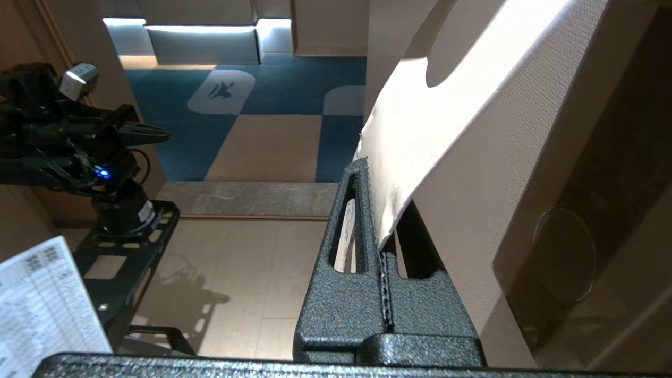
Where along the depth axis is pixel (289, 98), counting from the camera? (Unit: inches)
93.6 in.

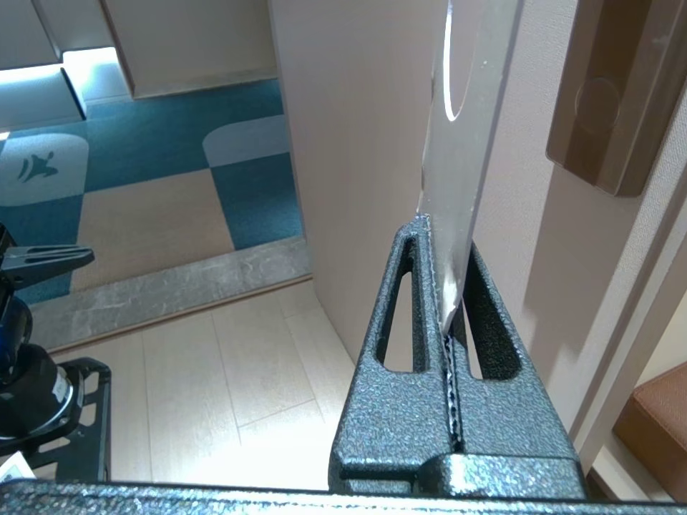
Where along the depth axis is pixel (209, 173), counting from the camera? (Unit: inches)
85.5 in.

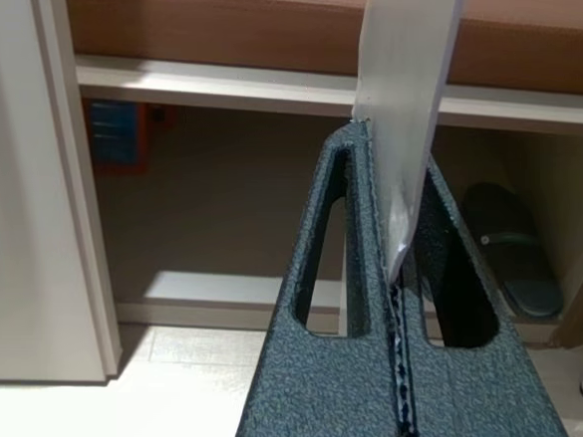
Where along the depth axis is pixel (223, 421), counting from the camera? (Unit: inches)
34.9 in.

